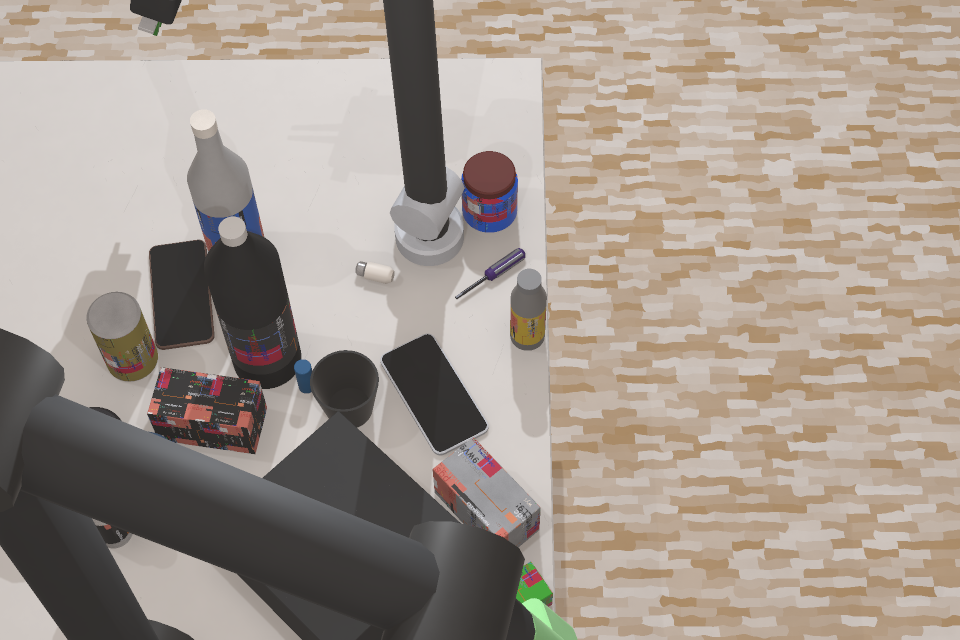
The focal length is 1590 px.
(1) Distance of the screwdriver at pixel <498, 268> from the lens in meters?
Solution: 2.09 m or so.
(2) Is the cylinder at pixel <303, 375> less than 0.95 m out from the lens? Answer yes or no.
Solution: No
(3) From the camera, how far is the phone at pixel <180, 295> in meters?
Solution: About 2.08 m.
(4) From the camera's point of view, is the point at <195, 242> more than 1.3 m away? Answer yes or no.
Solution: Yes
(5) Could you estimate how far the can at pixel <122, 336> is from the camera in meters?
Solution: That's 1.93 m.
